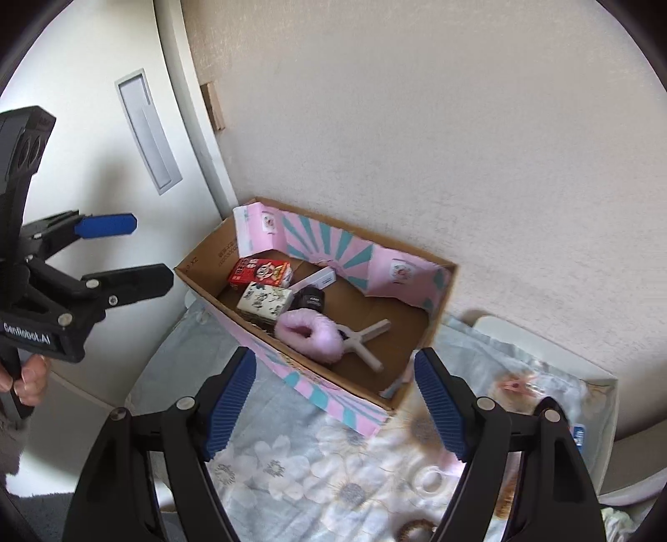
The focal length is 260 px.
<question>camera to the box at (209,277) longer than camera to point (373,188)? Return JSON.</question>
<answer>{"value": true}</answer>
